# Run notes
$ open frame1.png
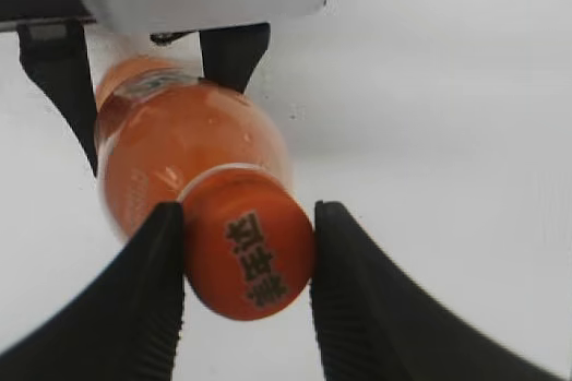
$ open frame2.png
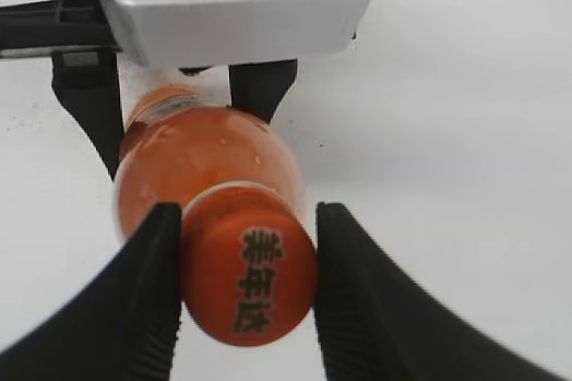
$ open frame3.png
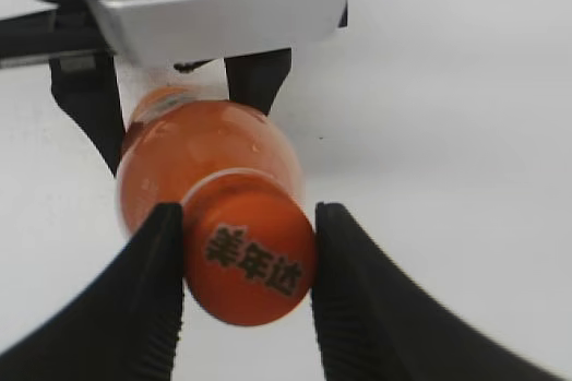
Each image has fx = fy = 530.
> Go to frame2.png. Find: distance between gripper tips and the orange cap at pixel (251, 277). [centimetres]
1.8 centimeters
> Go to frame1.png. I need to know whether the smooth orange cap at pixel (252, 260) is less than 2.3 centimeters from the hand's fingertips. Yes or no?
yes
